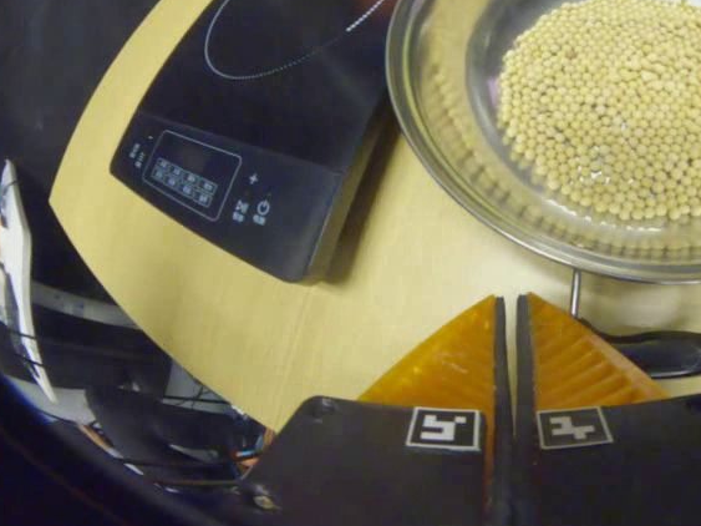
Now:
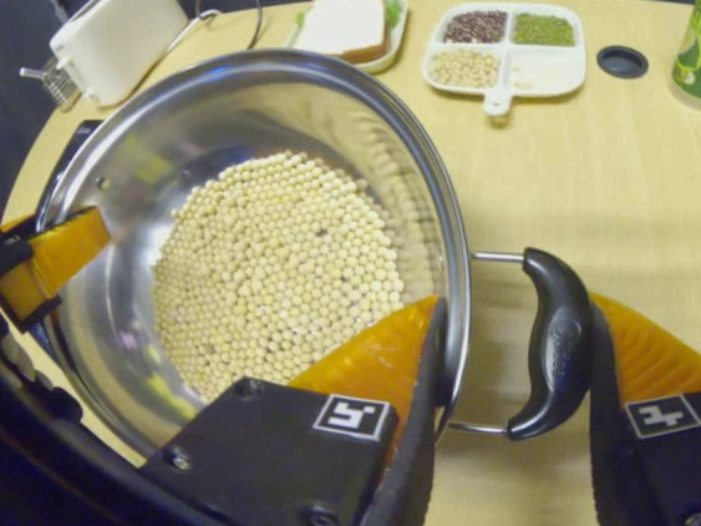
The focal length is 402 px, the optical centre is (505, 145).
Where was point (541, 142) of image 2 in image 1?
out of view
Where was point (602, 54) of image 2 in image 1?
out of view
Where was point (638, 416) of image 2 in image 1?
on the gripper
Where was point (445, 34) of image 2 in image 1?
out of view
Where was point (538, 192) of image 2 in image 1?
out of view
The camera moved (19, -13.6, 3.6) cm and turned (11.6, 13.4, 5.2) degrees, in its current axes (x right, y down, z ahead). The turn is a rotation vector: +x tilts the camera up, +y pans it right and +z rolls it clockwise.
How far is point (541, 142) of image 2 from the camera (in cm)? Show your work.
In image 1: out of view, so can't triangulate
Depth by eye ~ 34.3 cm
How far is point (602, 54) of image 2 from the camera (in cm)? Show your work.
In image 1: out of view, so can't triangulate
Depth by eye ~ 41.9 cm
